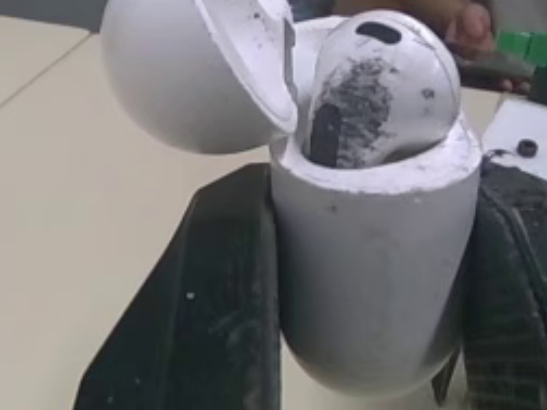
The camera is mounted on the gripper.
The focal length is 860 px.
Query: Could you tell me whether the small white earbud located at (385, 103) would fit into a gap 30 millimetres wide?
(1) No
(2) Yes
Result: 2
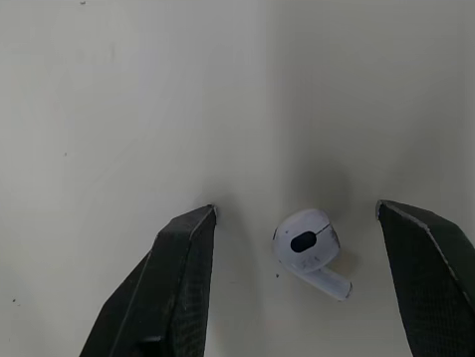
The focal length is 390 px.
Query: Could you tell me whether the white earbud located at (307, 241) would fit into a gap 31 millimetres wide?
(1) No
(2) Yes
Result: 2
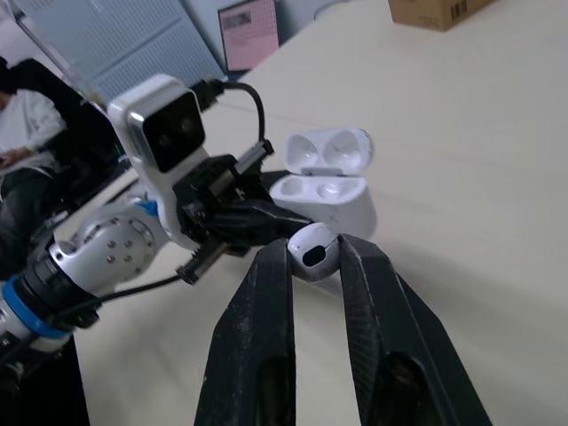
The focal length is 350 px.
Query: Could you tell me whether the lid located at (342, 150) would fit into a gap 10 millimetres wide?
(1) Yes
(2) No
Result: 2
